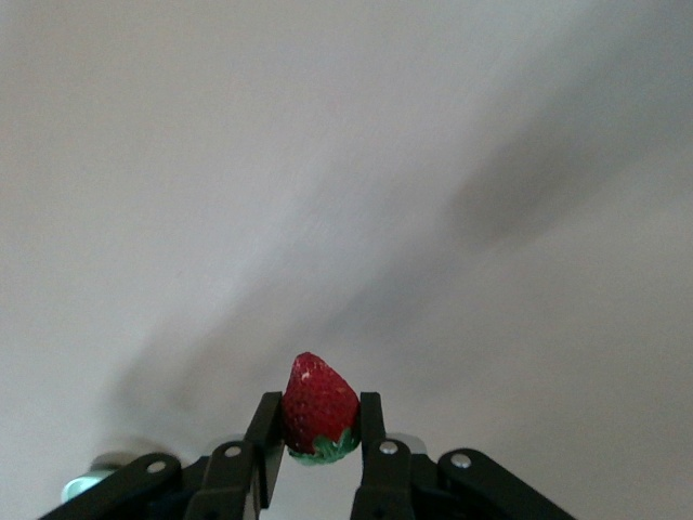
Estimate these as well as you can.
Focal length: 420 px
Find the true width of the strawberry at <318, 401>.

2.6 centimeters

what is distance of the strawberry at <318, 401> to the camera

13.4 centimeters

